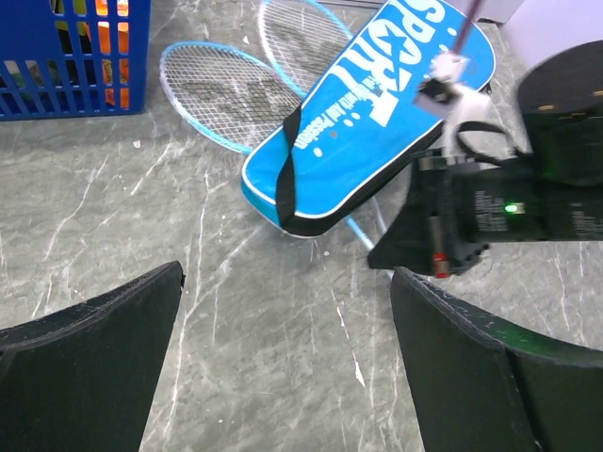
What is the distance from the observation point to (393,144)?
425mm

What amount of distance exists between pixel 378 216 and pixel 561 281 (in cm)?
30.0

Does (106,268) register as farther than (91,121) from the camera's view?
No

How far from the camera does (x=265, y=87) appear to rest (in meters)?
0.529

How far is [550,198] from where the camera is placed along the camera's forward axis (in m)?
0.232

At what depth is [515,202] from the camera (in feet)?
0.810

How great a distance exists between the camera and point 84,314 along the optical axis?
0.295 ft

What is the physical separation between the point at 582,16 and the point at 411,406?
793 millimetres

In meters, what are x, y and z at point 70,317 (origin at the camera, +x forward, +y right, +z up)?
(0.088, -0.055, -0.021)

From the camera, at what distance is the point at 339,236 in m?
0.458

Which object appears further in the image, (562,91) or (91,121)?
(91,121)

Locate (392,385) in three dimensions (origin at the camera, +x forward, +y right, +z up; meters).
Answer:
(0.397, 0.100, -0.170)

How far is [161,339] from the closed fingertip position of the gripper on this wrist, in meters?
0.052

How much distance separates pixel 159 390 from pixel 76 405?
0.285 metres

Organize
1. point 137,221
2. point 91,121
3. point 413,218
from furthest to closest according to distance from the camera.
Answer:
1. point 91,121
2. point 137,221
3. point 413,218

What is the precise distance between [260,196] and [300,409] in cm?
21.1

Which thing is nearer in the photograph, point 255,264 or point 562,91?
point 562,91

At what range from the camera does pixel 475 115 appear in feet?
0.933

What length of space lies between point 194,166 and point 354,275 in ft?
0.762

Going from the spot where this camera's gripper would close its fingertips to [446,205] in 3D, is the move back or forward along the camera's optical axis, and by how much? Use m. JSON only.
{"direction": "forward", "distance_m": 0.122}

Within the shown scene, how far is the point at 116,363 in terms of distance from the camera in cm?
9.7

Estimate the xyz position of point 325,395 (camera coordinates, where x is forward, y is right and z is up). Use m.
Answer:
(0.372, 0.026, -0.170)

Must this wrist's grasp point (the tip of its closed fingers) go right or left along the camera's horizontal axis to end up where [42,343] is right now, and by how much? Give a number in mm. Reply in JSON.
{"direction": "left", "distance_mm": 43}

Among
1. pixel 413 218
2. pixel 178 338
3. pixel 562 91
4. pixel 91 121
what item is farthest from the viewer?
pixel 91 121

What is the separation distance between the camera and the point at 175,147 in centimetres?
44.5

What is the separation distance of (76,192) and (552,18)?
923 mm

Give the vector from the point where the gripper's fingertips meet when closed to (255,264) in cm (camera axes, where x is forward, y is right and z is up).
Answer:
(26.2, -4.3, -2.2)
